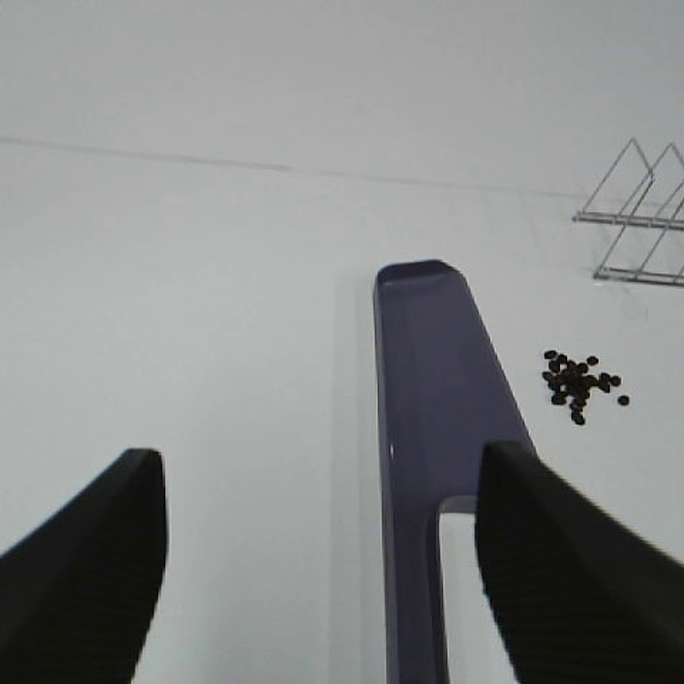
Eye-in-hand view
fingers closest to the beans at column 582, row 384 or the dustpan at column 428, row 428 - the dustpan
